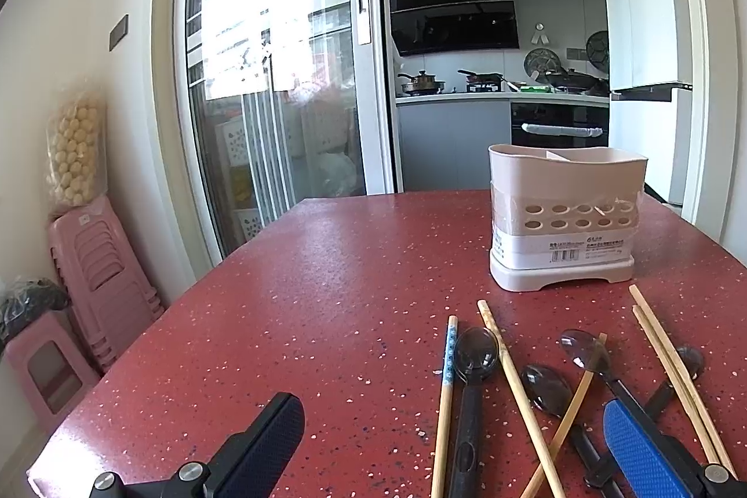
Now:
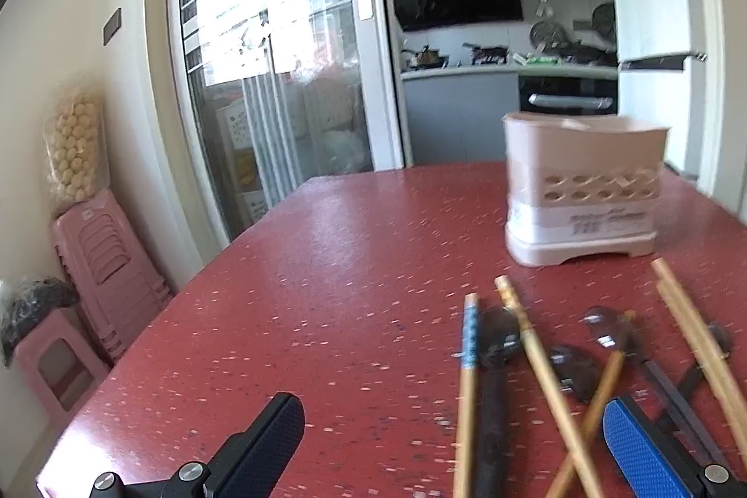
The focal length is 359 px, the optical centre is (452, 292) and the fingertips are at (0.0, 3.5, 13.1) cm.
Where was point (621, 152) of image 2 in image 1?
[600, 182]
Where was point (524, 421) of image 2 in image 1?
[497, 433]
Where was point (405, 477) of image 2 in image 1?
[384, 482]
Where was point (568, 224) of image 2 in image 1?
[548, 251]
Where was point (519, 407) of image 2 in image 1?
[493, 421]
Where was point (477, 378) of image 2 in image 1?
[455, 393]
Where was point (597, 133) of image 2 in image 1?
[577, 164]
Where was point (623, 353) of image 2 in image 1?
[595, 373]
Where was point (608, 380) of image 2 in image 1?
[579, 398]
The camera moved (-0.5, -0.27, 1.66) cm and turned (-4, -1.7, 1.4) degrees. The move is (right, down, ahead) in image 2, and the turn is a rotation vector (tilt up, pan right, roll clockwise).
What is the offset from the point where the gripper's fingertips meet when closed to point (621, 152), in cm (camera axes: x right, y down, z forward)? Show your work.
Match in image 1: (600, 182)
Lens distortion: too large to triangulate
Estimated depth: about 26.3 cm
Right of the camera: about 14.4 cm
Down from the camera: about -11.9 cm
From the fingertips = (right, down, depth) - fingertips = (14.4, -11.9, 26.3) - (0.0, 3.5, 13.1) = (14.4, -15.4, 13.2) cm
Between the fingers? no
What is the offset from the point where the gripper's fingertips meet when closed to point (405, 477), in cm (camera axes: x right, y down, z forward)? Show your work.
Match in image 1: (384, 482)
Lens distortion: too large to triangulate
Estimated depth: about 16.6 cm
Right of the camera: about -2.4 cm
Down from the camera: about 9.5 cm
From the fingertips = (right, down, depth) - fingertips = (-2.4, 9.5, 16.6) - (0.0, 3.5, 13.1) = (-2.4, 6.0, 3.5) cm
Between the fingers? no
